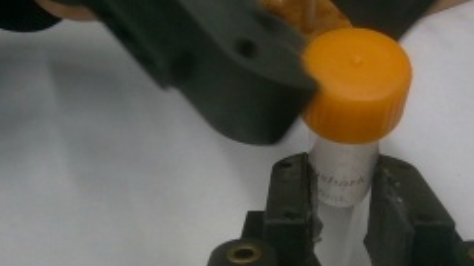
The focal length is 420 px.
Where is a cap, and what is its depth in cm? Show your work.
Pixel: (355, 59)
Edge pixels: (356, 29), (356, 143)
Size in the image = 143 - 29 = 114 px
Actual size ≈ 2.4 cm
Distance = focal length · actual size / size in the image = 420 · 2.4 / 114 = 8.8 cm
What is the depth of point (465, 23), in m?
0.313
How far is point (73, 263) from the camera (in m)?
0.206
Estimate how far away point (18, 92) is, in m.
0.272
